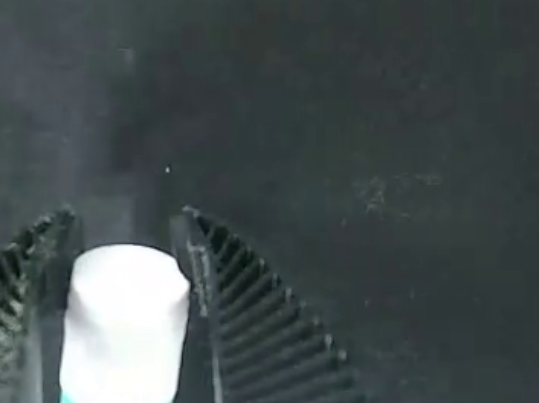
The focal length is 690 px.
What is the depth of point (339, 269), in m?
0.147
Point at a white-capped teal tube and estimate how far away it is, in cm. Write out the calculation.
Location: (122, 351)
Edge pixels: (60, 376), (177, 385)
Span in the image = sqrt((177 - 60)^2 + (385 - 376)^2) = 117 px
Actual span: about 2.2 cm
Distance = focal length * actual span / span in the image = 690 * 2.2 / 117 = 13.0 cm
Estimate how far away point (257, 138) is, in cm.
13.8
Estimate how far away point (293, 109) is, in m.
0.136
